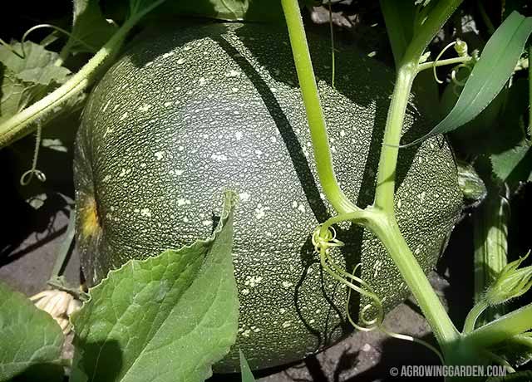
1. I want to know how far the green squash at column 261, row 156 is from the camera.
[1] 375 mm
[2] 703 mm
2
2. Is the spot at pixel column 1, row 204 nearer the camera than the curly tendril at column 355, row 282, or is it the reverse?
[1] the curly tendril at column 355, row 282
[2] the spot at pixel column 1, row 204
1
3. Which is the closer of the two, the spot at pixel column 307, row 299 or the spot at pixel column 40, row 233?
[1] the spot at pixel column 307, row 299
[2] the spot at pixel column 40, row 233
1
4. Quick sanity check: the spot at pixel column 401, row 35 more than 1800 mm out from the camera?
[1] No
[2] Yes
1
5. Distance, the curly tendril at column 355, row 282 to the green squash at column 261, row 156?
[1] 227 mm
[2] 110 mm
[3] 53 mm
2
